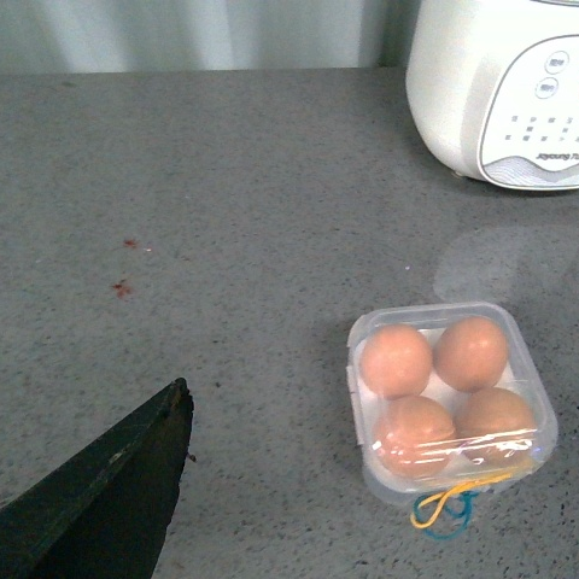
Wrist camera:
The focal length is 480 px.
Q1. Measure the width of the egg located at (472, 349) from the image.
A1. approx. 3.9 cm

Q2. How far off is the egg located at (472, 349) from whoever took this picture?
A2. approx. 26.9 cm

